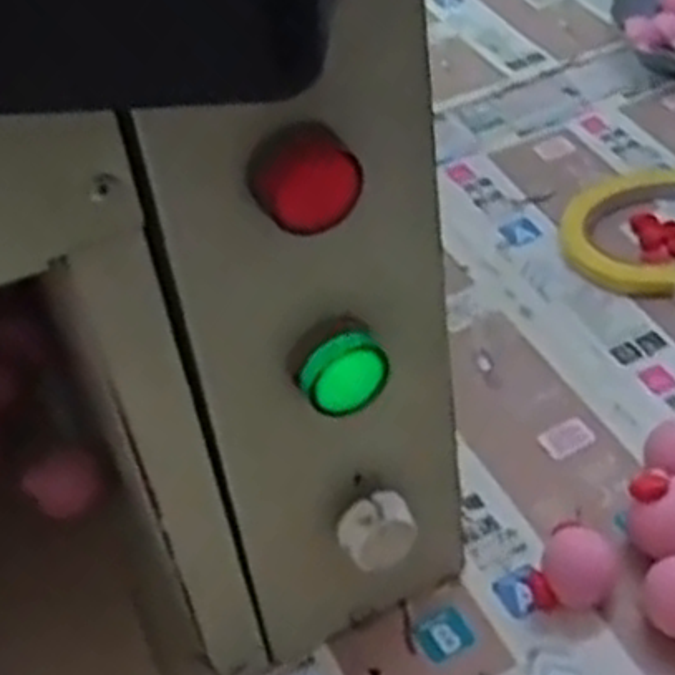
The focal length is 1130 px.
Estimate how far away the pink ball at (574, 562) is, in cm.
43.2
